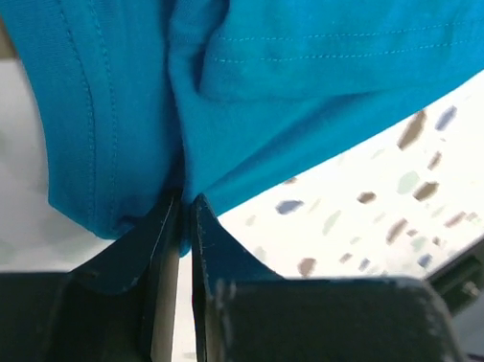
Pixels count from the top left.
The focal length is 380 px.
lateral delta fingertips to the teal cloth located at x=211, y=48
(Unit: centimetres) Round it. right 1 centimeter
